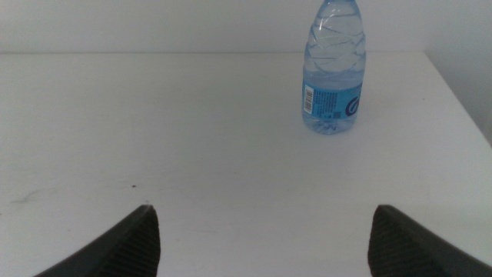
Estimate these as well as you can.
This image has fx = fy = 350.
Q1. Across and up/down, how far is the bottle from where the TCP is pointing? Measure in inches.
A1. 3.2 in right, 1.4 in up

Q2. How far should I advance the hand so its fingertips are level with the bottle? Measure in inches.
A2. 10.2 in

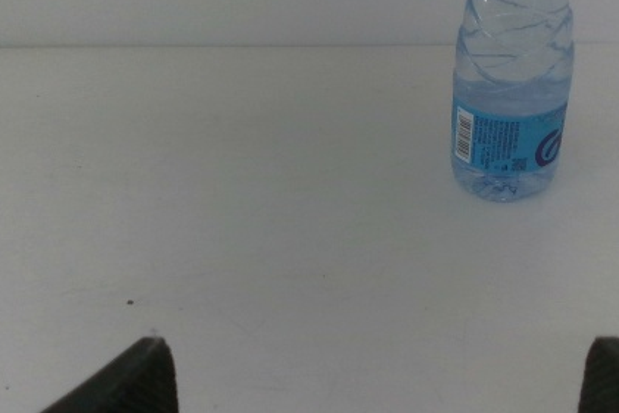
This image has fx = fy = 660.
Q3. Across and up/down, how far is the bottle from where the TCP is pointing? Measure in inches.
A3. 3.3 in right, 0.8 in up

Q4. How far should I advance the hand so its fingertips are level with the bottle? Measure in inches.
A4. 10.2 in

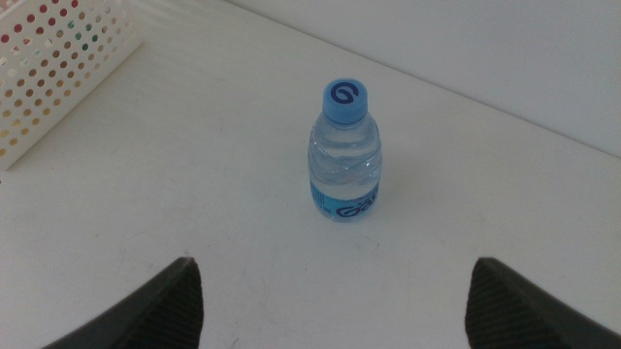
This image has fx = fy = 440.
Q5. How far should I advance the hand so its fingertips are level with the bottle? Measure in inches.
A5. 9.0 in

